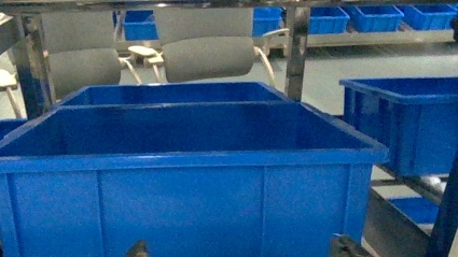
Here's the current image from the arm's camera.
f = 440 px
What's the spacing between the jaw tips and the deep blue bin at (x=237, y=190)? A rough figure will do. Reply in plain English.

Something like 399 mm.

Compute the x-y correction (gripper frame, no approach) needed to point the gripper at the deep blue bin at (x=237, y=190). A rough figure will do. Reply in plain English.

Move 30 mm right and 216 mm down.

